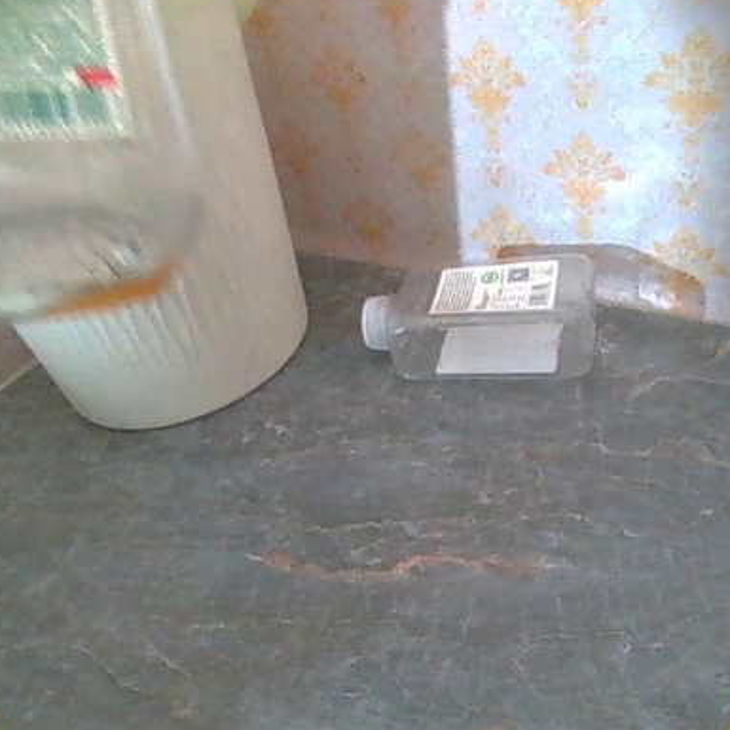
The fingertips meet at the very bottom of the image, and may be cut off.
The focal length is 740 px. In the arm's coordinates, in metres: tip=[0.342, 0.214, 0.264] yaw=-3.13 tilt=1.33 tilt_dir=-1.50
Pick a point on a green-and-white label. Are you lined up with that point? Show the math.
Green-and-white label: pixel (33, 48)
Spot straight below the gripper: below the picture
Gap right in the picture ~ -0.070 m
Gap up in the picture ~ 0.156 m
Picture right, in the arm's axes = (cos(yaw), sin(yaw)) = (cos(-3.13), sin(-3.13)) = (-1.000, -0.012)
Picture up, in the arm's axes = (-sin(yaw), cos(yaw)) = (0.012, -1.000)
Move = gap right * picture right + gap up * picture up = -0.070 * (-1.000, -0.012) + 0.156 * (0.012, -1.000) = (0.072, -0.155) m
Target = tip + move = (0.342, 0.214) + (0.072, -0.155) = (0.414, 0.059) m
Distance to move = sqrt(0.072**2 + (-0.155)**2) = 0.171 m
Lined up (within 0.02 m)? 0.171 >= 0.02, so no
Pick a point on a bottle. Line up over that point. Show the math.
Bottle: pixel (516, 317)
Spot straight below the gripper: below the picture
Gap right in the picture ~ 0.064 m
Gap up in the picture ~ 0.379 m
Picture right, in the arm's axes = (cos(yaw), sin(yaw)) = (cos(-3.13), sin(-3.13)) = (-1.000, -0.012)
Picture up, in the arm's axes = (-sin(yaw), cos(yaw)) = (0.012, -1.000)
Move = gap right * picture right + gap up * picture up = 0.064 * (-1.000, -0.012) + 0.379 * (0.012, -1.000) = (-0.059, -0.380) m
Target = tip + move = (0.342, 0.214) + (-0.059, -0.380) = (0.283, -0.166) m
Distance to move = sqrt((-0.059)**2 + (-0.380)**2) = 0.385 m
Already lined up (within 0.02 m)? 0.385 >= 0.02, so no
